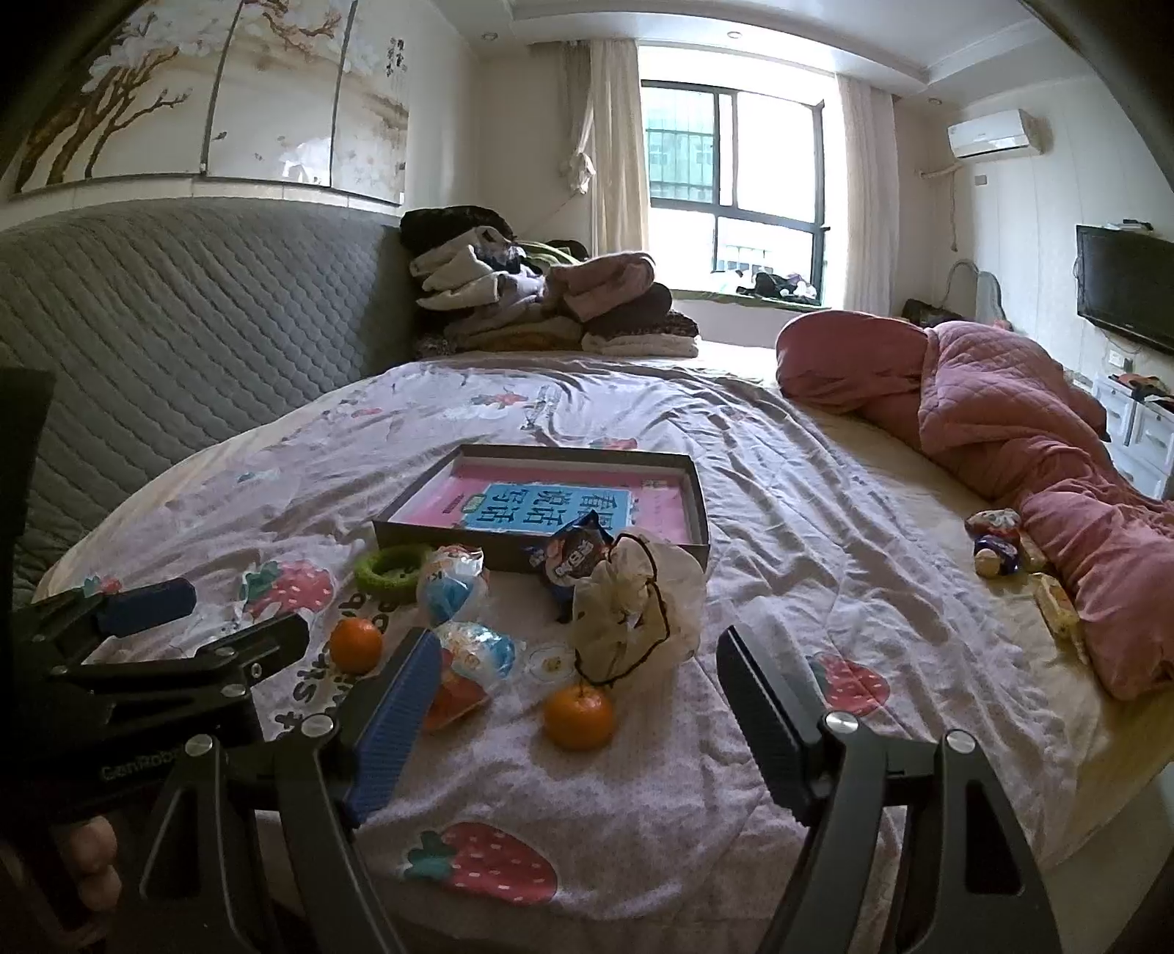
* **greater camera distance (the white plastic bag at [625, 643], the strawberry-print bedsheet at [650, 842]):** The white plastic bag.
